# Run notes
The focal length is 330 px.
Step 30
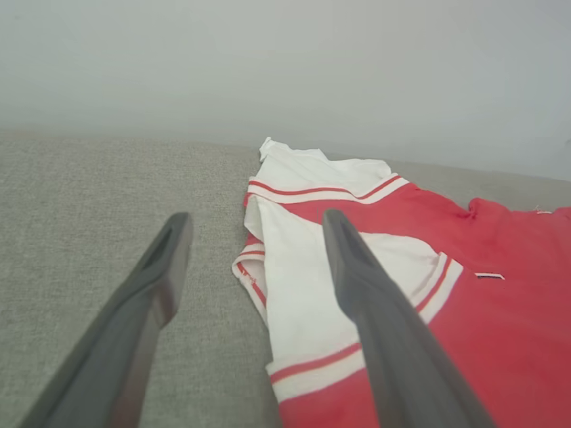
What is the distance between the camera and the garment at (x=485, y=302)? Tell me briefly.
Depth: 25.0 cm.
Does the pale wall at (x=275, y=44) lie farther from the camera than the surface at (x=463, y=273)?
Yes
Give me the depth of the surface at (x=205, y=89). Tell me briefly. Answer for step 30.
Depth: 44.6 cm.
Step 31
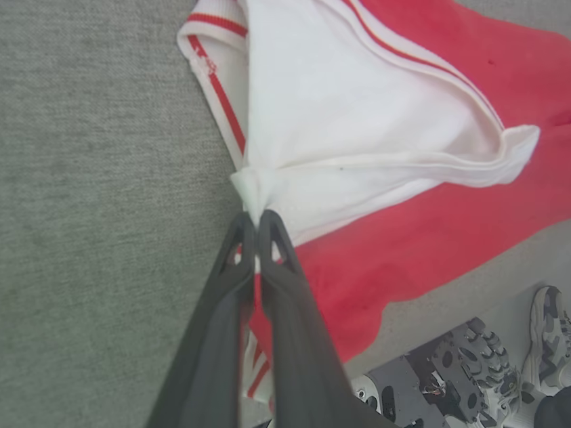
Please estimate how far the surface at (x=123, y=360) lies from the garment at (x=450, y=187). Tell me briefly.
That's roughly 18.3 cm.
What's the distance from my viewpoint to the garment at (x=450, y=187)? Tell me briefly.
Looks like 19.2 cm.
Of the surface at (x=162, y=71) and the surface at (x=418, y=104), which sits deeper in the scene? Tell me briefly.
That's the surface at (x=418, y=104).
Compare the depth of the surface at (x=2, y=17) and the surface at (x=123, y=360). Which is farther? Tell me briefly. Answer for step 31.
The surface at (x=123, y=360) is the farther one.
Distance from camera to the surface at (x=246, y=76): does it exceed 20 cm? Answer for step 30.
Yes
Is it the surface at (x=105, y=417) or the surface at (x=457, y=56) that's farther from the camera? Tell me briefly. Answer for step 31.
I think the surface at (x=457, y=56).
